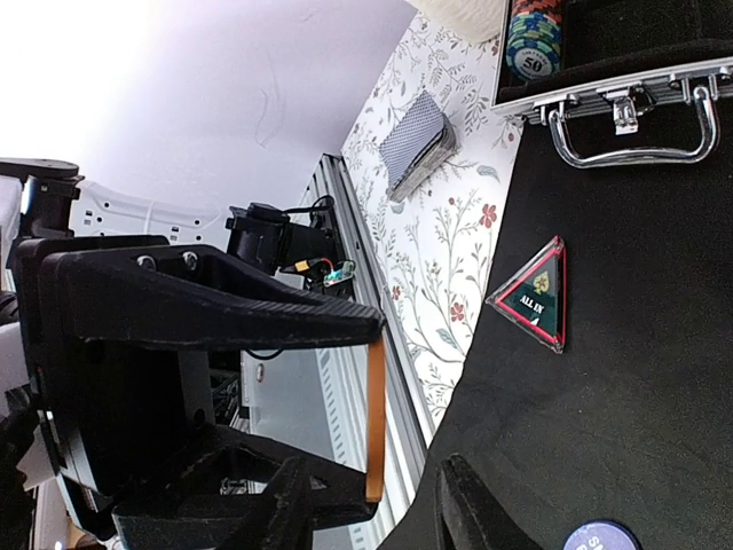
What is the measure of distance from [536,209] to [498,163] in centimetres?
6.0

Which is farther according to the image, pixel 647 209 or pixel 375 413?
pixel 647 209

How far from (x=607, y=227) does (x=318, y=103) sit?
20.94 inches

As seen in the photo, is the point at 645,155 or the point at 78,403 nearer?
the point at 78,403

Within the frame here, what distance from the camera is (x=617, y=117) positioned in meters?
0.168

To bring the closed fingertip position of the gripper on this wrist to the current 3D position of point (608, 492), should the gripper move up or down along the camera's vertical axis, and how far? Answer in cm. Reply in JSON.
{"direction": "down", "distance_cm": 6.0}

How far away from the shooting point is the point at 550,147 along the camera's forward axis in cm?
23.6

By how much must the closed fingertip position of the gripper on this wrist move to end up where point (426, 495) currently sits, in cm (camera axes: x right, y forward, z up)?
(4.4, 17.6, -12.1)

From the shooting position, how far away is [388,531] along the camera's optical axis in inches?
11.77

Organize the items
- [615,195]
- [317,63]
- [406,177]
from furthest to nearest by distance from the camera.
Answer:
1. [317,63]
2. [406,177]
3. [615,195]

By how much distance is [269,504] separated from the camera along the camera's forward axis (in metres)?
0.069

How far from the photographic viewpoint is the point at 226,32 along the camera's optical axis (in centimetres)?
48.8

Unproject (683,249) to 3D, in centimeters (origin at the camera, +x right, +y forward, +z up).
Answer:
(15.4, 14.8, 1.2)

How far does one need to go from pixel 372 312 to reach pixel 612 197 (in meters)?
0.175

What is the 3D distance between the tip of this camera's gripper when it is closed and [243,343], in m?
0.048

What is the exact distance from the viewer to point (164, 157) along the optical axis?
0.622 metres

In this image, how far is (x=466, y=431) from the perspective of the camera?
0.827 feet

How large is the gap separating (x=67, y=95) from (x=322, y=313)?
2.357 feet

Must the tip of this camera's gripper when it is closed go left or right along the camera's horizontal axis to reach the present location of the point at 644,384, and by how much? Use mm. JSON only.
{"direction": "right", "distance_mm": 134}

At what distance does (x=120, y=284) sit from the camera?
77mm

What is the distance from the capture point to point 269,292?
111mm

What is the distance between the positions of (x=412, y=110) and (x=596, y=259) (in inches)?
9.25

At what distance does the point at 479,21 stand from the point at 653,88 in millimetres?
193

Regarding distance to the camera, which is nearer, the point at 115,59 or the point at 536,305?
the point at 536,305

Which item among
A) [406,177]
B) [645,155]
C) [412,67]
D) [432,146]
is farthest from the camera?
[412,67]

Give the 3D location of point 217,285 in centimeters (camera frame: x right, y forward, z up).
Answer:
(-4.9, 12.1, -0.4)

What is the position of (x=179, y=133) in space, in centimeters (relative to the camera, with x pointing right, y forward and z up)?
(-32.8, 59.4, 24.1)
